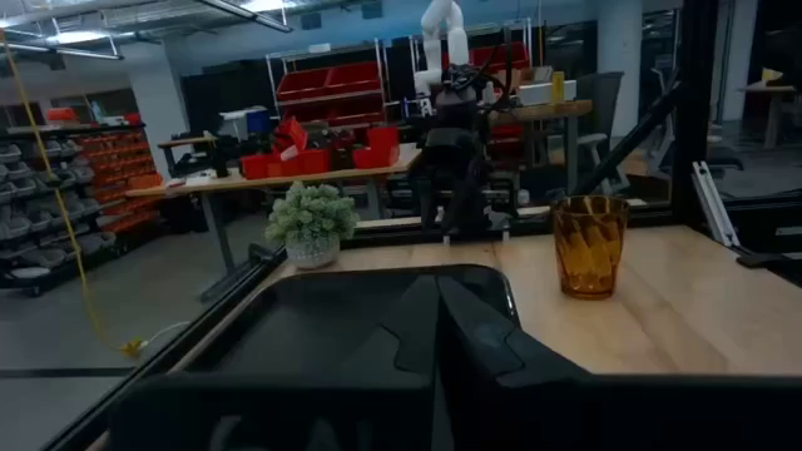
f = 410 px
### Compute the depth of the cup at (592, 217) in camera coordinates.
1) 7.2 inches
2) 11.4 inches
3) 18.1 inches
3

